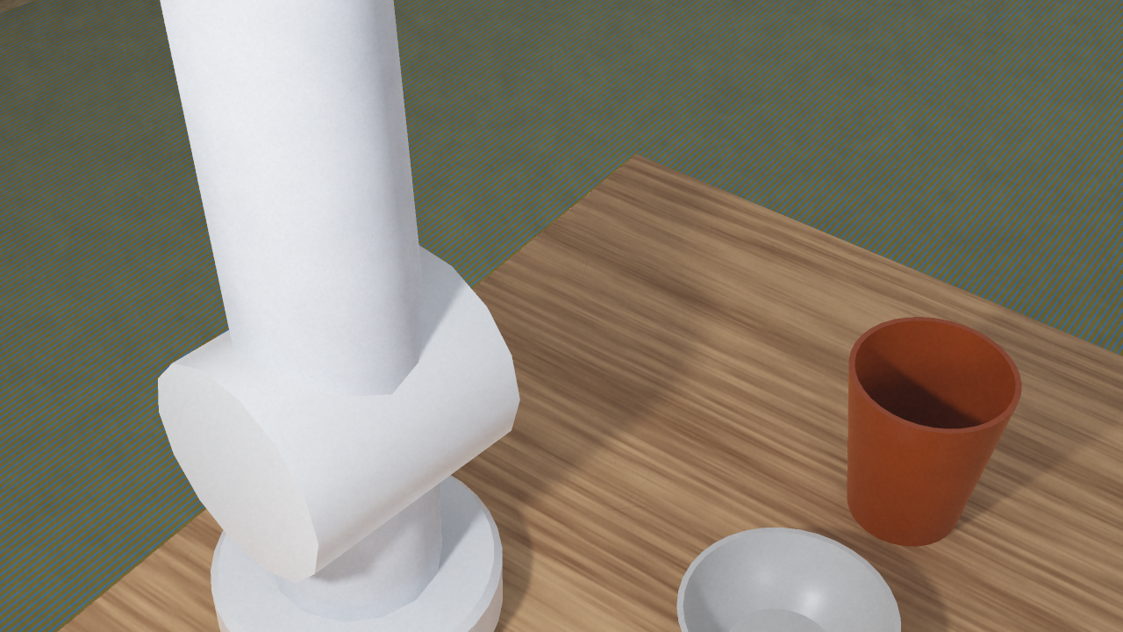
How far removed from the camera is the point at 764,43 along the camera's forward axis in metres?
2.922

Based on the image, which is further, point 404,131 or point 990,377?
point 990,377

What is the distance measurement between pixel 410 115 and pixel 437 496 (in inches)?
81.40

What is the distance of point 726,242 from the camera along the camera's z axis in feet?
3.209

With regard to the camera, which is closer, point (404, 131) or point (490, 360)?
point (404, 131)

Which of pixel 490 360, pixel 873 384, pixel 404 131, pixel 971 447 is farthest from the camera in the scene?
pixel 873 384

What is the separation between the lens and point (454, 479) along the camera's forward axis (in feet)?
2.522

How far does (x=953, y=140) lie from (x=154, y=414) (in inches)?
57.57

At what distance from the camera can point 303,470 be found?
59.3 centimetres

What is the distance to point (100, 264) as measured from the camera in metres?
2.373

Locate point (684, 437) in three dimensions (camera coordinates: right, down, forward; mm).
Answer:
(69, 68, 843)

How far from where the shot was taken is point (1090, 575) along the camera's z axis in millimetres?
773

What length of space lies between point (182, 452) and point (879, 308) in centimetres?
45.7

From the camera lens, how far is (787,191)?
2.553 meters

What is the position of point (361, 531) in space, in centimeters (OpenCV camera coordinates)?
(-8.4, 9.1, 63.2)

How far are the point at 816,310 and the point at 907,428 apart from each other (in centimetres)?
21.8

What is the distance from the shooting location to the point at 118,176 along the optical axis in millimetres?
2552

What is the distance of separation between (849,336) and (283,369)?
1.381 ft

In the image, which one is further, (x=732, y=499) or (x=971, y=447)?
(x=732, y=499)

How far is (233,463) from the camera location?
2.058 ft

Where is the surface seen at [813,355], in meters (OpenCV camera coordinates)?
(0.151, 0.024, 0.896)

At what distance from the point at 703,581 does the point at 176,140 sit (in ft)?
6.858

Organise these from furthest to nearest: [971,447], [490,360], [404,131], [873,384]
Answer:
[873,384] → [971,447] → [490,360] → [404,131]
